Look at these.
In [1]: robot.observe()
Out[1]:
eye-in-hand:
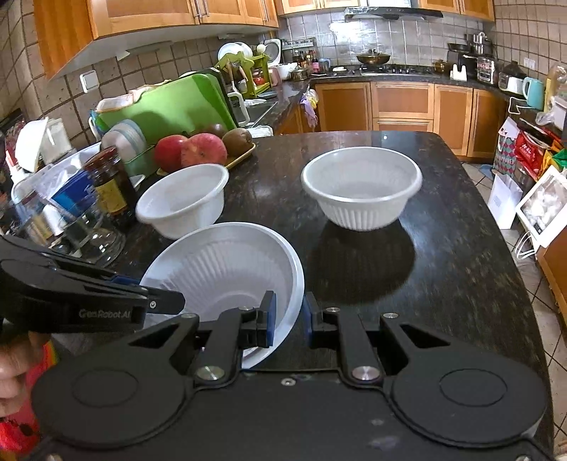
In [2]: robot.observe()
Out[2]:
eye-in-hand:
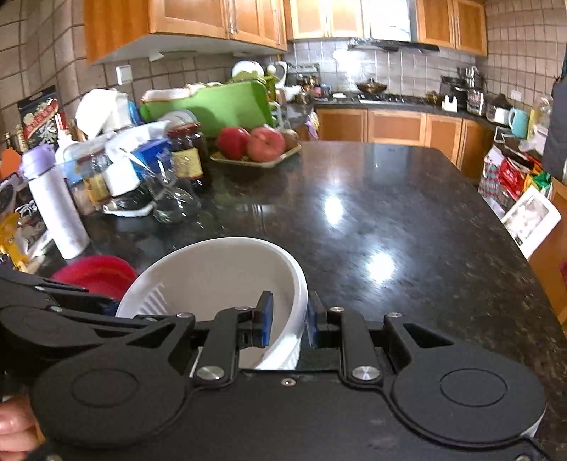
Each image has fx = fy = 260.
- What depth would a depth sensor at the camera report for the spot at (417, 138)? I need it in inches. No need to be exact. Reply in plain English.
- About 88 inches from the camera.
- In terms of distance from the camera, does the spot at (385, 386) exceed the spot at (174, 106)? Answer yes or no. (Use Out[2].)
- No.
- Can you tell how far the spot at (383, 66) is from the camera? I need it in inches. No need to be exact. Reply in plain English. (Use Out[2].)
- It's 92 inches away.
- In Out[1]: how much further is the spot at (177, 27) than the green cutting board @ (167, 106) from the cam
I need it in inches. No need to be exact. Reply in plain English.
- Just about 10 inches.
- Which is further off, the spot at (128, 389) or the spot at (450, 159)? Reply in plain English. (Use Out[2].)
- The spot at (450, 159) is farther.
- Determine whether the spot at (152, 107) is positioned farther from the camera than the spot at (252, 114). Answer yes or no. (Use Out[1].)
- No.
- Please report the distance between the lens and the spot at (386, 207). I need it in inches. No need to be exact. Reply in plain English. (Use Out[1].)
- 9 inches or so.
